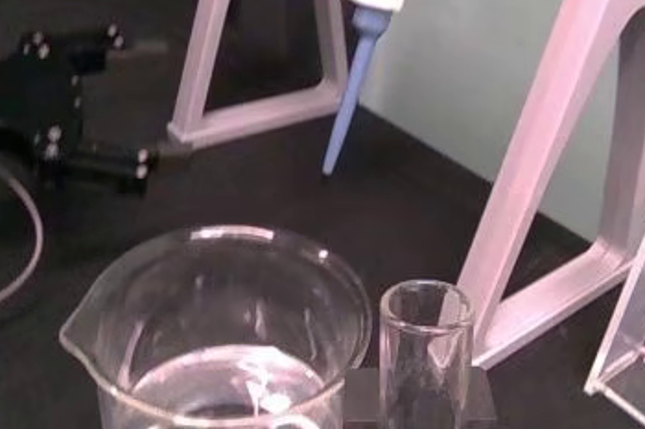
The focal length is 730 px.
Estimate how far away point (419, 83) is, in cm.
102.8
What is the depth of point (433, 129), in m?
1.037
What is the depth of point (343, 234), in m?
0.496
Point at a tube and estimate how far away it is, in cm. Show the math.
Location: (424, 361)
Edges: (382, 408), (465, 408)
Span in pixels = 465 − 382 = 83 px
True span ≈ 1.6 cm
Depth = focal length × true span ÷ span in pixels = 730 × 1.6 ÷ 83 = 14.1 cm
